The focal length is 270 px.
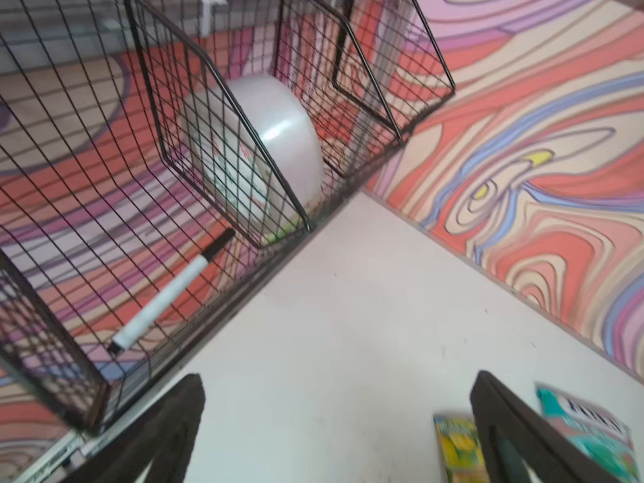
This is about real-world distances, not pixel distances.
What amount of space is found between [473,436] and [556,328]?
319mm

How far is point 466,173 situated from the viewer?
1.723 feet

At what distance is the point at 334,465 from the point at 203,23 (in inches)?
17.98

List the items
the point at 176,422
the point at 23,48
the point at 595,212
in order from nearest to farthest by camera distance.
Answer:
the point at 176,422 → the point at 23,48 → the point at 595,212

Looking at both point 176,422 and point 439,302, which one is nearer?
point 176,422

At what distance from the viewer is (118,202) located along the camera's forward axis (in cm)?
25.3

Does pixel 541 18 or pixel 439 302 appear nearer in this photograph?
pixel 541 18

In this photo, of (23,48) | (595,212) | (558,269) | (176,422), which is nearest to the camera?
(176,422)

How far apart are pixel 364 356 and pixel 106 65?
435 mm

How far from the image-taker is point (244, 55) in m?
0.256

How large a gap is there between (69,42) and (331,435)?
0.438 metres

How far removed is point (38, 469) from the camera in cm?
34.1

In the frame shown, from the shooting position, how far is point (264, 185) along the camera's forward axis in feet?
0.565

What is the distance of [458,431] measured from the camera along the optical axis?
0.378 meters

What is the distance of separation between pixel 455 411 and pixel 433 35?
0.568 meters

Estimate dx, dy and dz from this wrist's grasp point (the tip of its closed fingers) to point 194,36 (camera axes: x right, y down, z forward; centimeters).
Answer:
(-9.5, -18.8, 10.3)

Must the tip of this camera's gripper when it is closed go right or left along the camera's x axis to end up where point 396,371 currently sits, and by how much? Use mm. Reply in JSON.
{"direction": "right", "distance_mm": 118}

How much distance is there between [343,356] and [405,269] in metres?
0.217

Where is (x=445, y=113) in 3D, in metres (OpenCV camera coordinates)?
(0.233, -0.224, 0.494)

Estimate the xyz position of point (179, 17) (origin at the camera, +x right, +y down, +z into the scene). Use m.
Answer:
(-0.094, -0.139, 0.181)

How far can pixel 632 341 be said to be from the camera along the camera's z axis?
498 millimetres

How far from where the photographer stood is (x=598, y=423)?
398 mm

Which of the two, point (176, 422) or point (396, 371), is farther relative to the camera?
point (396, 371)

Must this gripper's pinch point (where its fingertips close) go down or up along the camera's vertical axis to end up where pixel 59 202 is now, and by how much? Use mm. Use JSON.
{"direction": "up", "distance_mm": 78}

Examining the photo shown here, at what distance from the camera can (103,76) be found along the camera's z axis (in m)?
0.178

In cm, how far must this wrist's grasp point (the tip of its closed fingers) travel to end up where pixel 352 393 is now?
35.2

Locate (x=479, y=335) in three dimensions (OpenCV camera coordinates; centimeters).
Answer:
(29.4, 16.3, 49.2)
